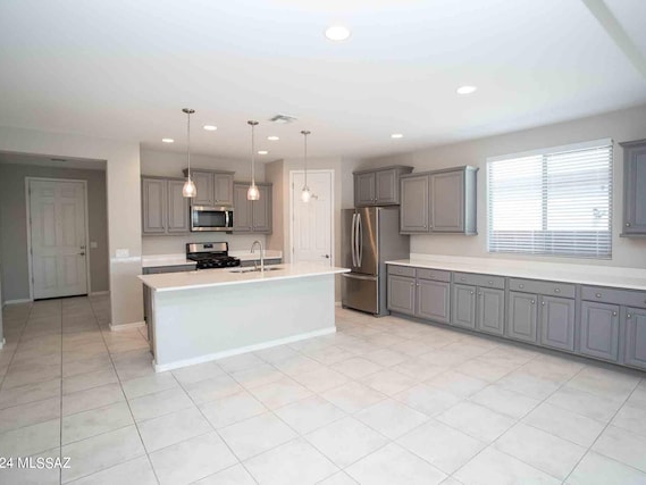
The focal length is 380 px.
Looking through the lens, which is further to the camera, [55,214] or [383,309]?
[55,214]

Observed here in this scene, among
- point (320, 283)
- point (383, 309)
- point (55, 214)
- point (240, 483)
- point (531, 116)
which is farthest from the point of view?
point (55, 214)

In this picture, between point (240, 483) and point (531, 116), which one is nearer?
point (240, 483)

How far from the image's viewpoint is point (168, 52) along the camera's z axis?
261cm

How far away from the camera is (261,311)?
4432 mm

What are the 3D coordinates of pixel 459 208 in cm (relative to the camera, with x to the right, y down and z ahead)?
(186, -47, 511)

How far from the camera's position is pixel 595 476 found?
2125mm

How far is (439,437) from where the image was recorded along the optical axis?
2.54 m

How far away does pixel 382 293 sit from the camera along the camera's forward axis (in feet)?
19.1

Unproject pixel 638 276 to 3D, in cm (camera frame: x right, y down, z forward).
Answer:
(324, 35, 378)

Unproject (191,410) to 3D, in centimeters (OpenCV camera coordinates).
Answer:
(-102, 131, 299)

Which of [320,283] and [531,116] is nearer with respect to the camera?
[531,116]

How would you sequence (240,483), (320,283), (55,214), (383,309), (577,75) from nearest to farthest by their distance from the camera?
(240,483) < (577,75) < (320,283) < (383,309) < (55,214)

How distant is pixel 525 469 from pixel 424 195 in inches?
154

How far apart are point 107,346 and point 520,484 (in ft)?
14.6

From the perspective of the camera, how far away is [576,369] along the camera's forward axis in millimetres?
3677

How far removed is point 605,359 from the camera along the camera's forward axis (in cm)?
359

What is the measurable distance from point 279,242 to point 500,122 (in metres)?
4.01

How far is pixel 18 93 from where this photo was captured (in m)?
3.40

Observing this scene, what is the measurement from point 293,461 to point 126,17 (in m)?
2.77

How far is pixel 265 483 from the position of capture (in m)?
2.13

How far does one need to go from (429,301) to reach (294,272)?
2.00 m

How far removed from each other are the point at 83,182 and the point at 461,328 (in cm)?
748
